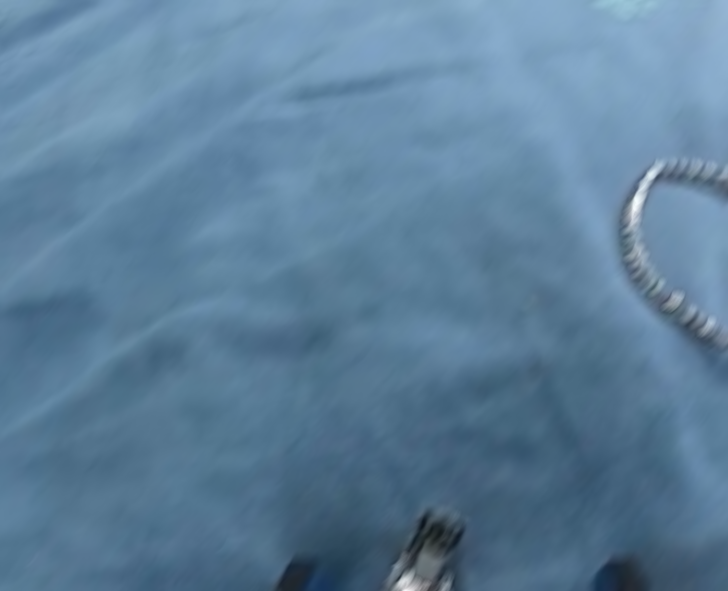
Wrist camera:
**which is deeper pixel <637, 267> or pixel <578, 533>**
pixel <637, 267>

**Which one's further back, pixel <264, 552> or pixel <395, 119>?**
pixel <395, 119>

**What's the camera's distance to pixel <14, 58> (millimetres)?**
303mm

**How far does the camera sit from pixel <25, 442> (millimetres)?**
137mm

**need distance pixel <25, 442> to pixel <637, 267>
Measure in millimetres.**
151mm

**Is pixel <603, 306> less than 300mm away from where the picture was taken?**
yes

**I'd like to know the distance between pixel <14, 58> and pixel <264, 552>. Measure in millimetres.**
305mm

